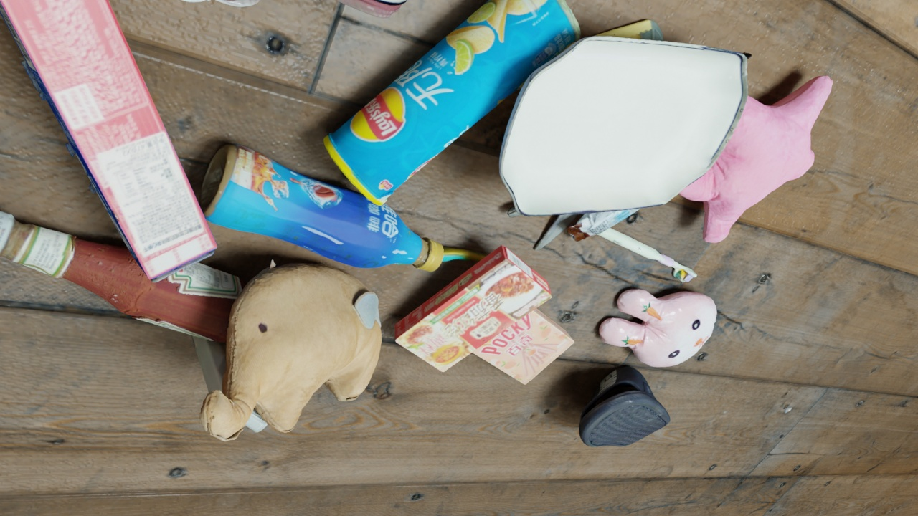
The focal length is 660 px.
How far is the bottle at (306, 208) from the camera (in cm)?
56.8
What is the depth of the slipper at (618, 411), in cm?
91.1
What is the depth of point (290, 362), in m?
0.515
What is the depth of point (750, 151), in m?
0.652
